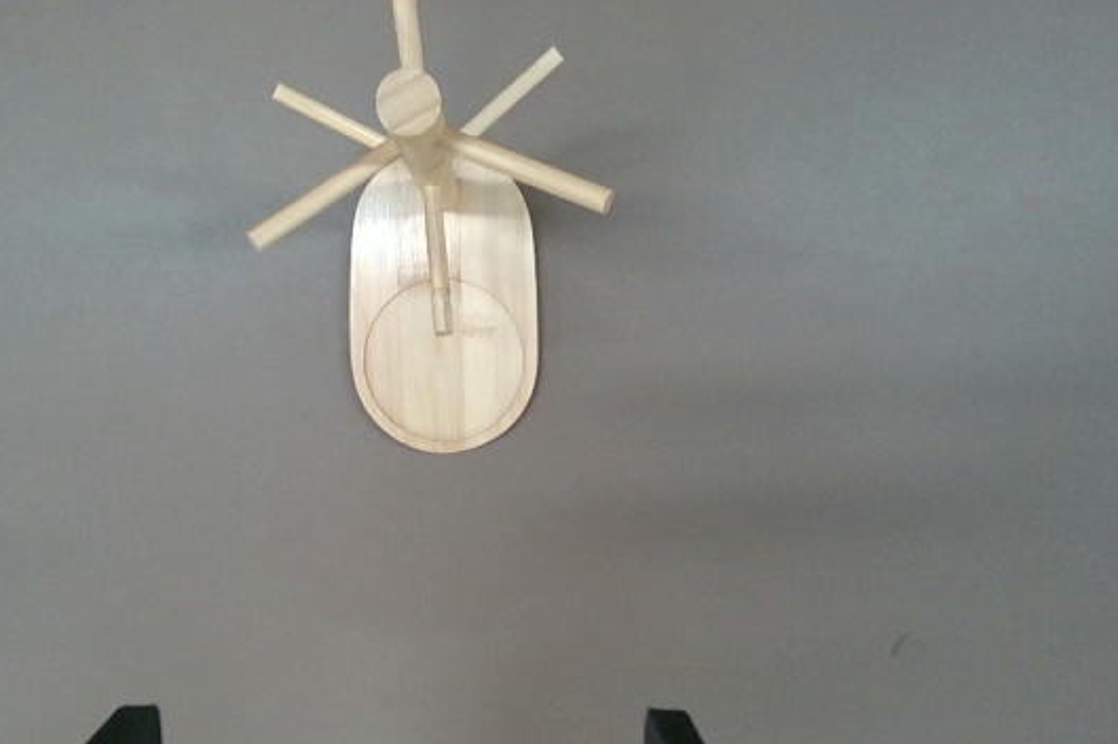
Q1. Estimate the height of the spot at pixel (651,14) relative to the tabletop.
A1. about 0.0 cm

